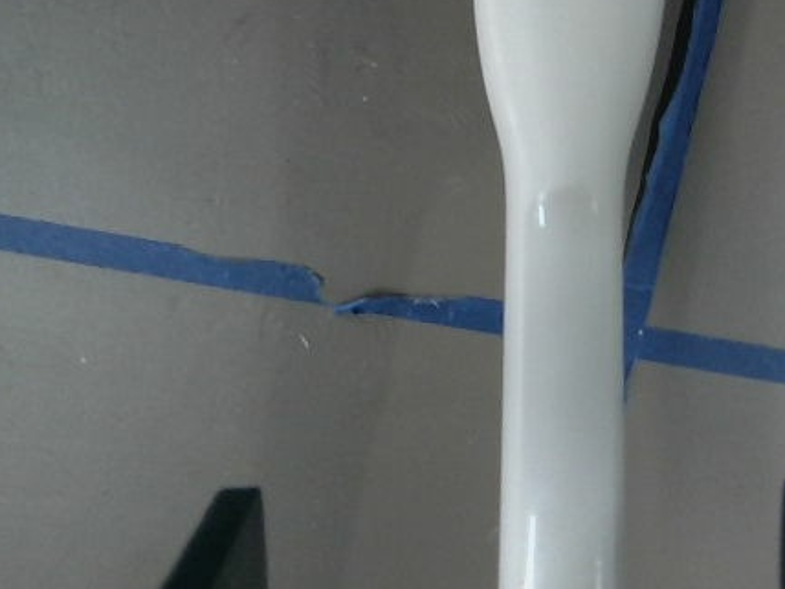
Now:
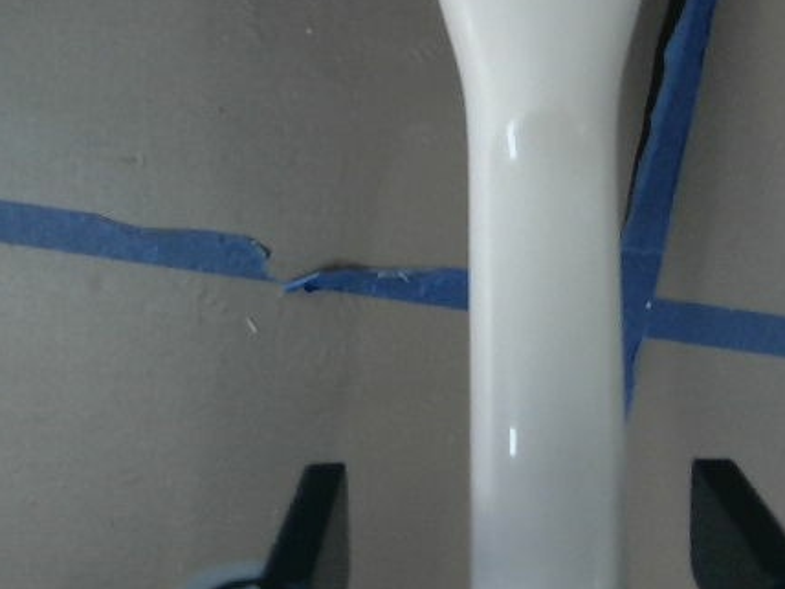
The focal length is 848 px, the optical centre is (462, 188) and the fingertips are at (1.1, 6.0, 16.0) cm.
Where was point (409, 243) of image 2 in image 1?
[441, 275]
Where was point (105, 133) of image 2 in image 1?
[189, 177]
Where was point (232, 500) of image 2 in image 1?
[280, 491]
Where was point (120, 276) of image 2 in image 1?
[194, 296]
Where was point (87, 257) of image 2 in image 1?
[167, 280]
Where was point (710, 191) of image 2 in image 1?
[694, 239]
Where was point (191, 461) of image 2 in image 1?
[246, 456]
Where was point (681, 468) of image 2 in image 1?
[666, 472]
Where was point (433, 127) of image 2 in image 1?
[465, 180]
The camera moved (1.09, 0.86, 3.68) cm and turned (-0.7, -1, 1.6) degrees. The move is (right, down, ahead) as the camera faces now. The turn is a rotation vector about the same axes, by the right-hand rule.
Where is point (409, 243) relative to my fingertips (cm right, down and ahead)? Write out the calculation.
Match in image 1: (441, 275)
Lens distortion: small
With the camera's turn undone = (441, 275) rotated by (0.7, 1, -1.6) degrees = (458, 265)
Shift in x = 458 - 409 = 49 px
Pixels from centre = 458 - 462 = -4 px
Depth = (focal length · move right - pixels from centre · move ahead) / shift = (848 · 1.09 - (-4) · 3.68) / 49 = (924.32 - (-14.72)) / 49 = 939.04 / 49 = 19.2 cm
Right of the camera = (x - centre x) · depth / focal length = (409 - 462) · 19.2 / 848 = -1.2 cm
Down from the camera = (y - centre y) · depth / focal length = (243 - 188) · 19.2 / 848 = 1.2 cm
Offset = (right, down, depth) - fingertips = (-1.2, 1.2, 19.2) - (1.1, 6.0, 16.0) = (-2.3, -4.8, 3.2) cm
Would the fingertips close on that exact spot? no
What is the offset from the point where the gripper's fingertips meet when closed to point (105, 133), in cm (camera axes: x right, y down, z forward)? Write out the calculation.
Match in image 1: (189, 177)
Lens distortion: small
With the camera's turn undone = (189, 177) rotated by (0.7, 1, -1.6) degrees = (205, 174)
Shift in x = 205 - 105 = 100 px
Pixels from centre = 205 - 462 = -257 px
Depth = (focal length · move right - pixels from centre · move ahead) / shift = (848 · 1.09 - (-257) · 3.68) / 100 = (924.32 - (-945.76)) / 100 = 1870.08 / 100 = 18.7 cm
Right of the camera = (x - centre x) · depth / focal length = (105 - 462) · 18.7 / 848 = -7.9 cm
Down from the camera = (y - centre y) · depth / focal length = (133 - 188) · 18.7 / 848 = -1.2 cm
Offset = (right, down, depth) - fingertips = (-7.9, -1.2, 18.7) - (1.1, 6.0, 16.0) = (-9.0, -7.2, 2.7) cm
Would the fingertips close on that exact spot? no
